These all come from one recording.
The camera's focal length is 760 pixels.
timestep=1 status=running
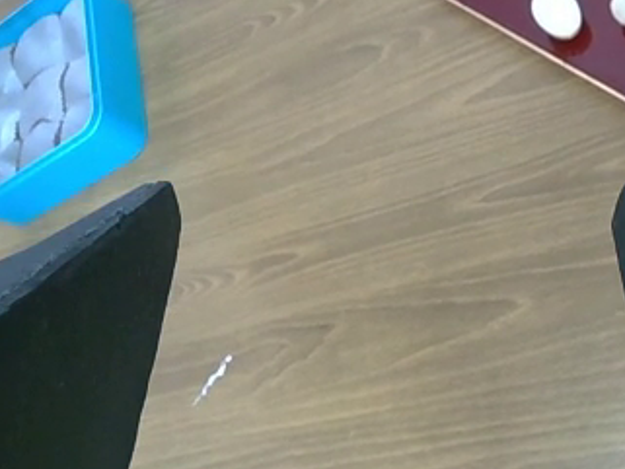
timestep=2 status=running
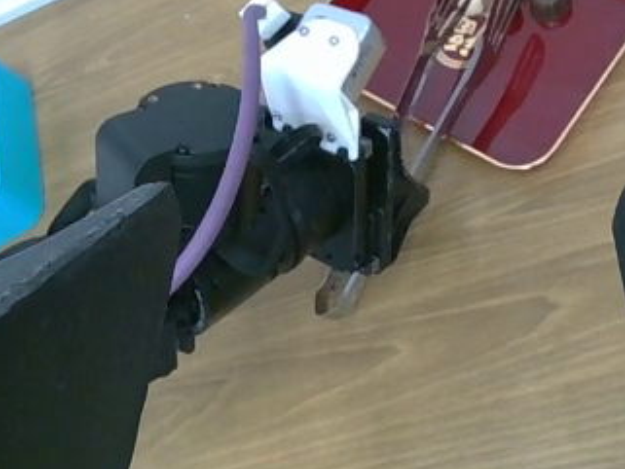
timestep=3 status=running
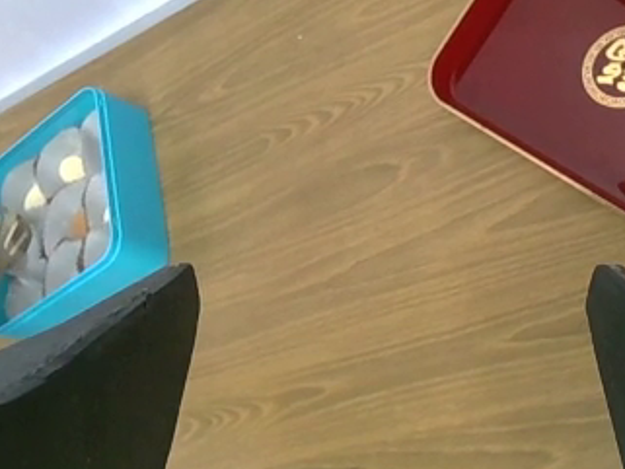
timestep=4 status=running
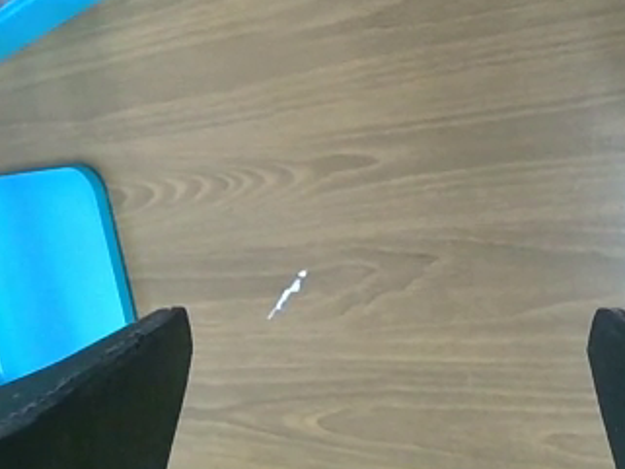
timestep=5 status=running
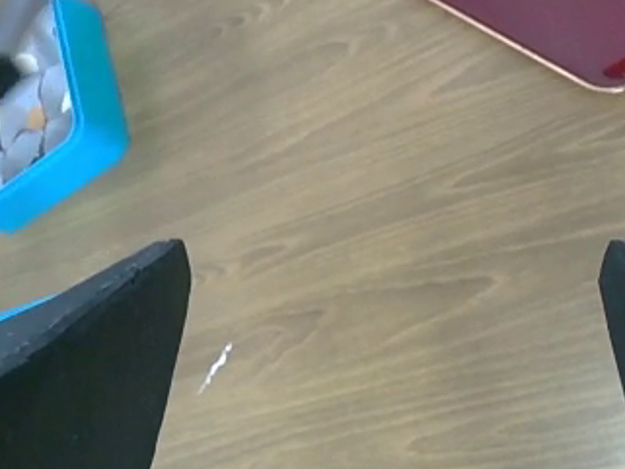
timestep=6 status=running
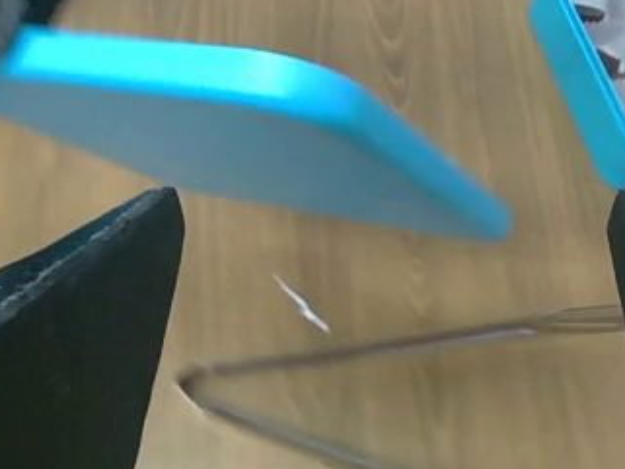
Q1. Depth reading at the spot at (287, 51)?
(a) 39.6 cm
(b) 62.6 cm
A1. b

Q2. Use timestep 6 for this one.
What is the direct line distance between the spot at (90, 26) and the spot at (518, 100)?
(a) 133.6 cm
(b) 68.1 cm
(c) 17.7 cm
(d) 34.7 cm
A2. d

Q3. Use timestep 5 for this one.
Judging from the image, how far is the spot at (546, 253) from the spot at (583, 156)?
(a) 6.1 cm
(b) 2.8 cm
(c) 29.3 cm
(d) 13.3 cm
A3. a

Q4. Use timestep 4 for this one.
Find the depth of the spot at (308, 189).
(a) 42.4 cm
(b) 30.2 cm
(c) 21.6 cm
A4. a

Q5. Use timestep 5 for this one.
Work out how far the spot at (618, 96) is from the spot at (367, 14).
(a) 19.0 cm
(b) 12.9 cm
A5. a

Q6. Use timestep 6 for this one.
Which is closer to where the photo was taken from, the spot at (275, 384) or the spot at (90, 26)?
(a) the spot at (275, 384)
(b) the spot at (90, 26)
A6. a

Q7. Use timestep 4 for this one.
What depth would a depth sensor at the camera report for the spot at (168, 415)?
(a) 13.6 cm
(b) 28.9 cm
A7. a

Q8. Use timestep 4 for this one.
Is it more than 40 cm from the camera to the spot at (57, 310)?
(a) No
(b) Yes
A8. b

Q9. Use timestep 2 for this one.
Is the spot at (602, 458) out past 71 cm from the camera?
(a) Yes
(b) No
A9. b

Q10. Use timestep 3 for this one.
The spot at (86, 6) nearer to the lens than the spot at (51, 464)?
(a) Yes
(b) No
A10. b

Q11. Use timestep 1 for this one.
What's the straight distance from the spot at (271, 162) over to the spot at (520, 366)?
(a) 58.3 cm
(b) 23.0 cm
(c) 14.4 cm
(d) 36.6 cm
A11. b

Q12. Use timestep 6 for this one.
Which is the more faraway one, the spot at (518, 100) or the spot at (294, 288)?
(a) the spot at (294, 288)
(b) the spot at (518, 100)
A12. b

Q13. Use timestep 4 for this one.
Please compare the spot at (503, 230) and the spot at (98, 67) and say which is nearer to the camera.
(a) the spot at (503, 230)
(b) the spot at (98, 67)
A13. a

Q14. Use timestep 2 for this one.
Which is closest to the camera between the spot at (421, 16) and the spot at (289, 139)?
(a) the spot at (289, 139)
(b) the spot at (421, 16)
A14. a

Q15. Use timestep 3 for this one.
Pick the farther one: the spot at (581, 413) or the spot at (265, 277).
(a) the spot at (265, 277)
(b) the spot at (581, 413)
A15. a

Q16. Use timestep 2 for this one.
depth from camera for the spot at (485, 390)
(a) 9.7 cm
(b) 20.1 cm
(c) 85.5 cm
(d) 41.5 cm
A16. d

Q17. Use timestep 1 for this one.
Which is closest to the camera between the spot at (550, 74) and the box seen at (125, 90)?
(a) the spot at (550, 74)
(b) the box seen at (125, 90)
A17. a

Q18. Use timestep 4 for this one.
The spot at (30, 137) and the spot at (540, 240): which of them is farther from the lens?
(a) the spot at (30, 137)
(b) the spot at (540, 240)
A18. a

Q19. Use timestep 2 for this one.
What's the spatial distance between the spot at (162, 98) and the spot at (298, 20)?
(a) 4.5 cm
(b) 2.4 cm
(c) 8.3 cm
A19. c

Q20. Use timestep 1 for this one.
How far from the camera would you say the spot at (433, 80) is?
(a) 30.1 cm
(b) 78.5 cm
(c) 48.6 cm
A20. c

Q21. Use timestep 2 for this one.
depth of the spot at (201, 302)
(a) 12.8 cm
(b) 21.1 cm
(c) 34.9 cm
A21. c

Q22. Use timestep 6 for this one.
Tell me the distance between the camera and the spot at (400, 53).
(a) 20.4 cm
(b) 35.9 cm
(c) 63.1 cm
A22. c

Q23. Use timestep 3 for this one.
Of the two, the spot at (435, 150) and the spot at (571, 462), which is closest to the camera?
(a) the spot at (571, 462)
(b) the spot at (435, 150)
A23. a

